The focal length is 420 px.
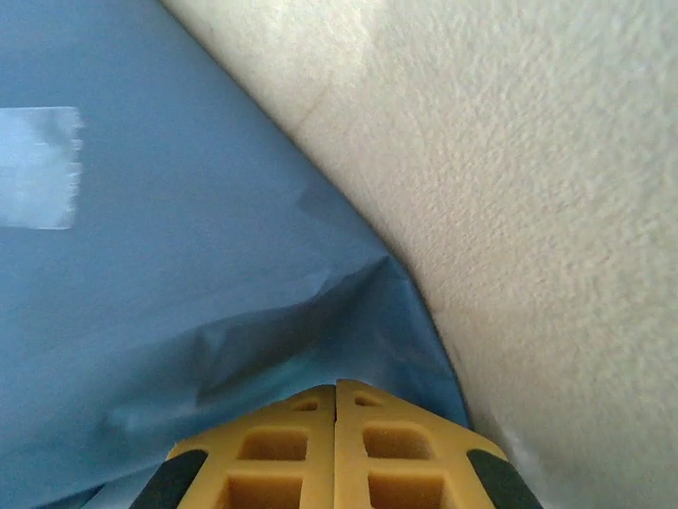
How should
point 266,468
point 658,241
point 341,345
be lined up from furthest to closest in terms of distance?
1. point 341,345
2. point 266,468
3. point 658,241

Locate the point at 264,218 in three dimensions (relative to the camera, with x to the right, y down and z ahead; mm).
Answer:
(-12, -5, 70)

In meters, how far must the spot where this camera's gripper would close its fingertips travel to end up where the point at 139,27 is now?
0.097

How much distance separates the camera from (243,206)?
2.76 inches

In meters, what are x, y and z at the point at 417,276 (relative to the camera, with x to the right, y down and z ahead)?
(0.014, 0.004, 0.074)

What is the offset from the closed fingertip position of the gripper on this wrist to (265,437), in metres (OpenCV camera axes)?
(-0.013, -0.002, -0.022)

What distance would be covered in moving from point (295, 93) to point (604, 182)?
0.057 meters

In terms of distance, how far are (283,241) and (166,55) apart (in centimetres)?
5.5

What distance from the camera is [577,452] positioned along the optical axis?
0.198ft

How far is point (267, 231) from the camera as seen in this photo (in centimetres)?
6.9

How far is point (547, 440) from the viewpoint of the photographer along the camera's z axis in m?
0.065

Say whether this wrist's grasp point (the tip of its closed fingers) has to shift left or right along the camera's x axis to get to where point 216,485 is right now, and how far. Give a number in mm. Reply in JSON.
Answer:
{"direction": "left", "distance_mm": 17}

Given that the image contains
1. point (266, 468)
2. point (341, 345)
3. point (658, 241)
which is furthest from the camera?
point (341, 345)

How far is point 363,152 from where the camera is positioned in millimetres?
71

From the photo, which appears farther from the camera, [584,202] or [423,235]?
[423,235]

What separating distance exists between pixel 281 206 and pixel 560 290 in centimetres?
4.4

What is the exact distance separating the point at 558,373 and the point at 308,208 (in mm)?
46

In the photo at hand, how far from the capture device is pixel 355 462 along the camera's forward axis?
0.198ft

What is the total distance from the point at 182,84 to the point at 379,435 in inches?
3.12

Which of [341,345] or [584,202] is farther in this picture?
[341,345]

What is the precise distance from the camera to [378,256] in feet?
0.228

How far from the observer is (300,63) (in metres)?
0.074

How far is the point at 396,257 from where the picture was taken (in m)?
0.077

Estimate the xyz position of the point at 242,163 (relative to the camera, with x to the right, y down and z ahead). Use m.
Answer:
(-0.017, -0.016, 0.075)

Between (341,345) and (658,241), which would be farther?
(341,345)
